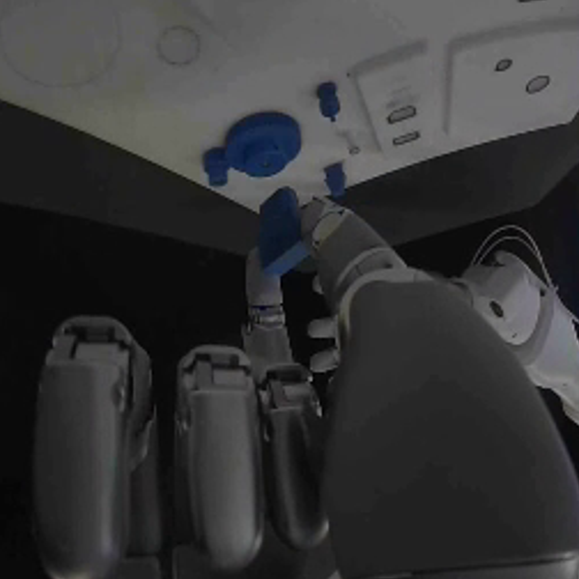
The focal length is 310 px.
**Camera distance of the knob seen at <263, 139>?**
Somewhere near 22 cm.

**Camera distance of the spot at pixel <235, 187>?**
Somewhere near 30 cm.

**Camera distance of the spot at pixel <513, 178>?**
Somewhere near 40 cm.

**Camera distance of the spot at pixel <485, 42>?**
Somewhere near 15 cm.

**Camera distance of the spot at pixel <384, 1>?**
Somewhere near 14 cm.

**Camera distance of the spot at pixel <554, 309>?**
Somewhere near 31 cm.

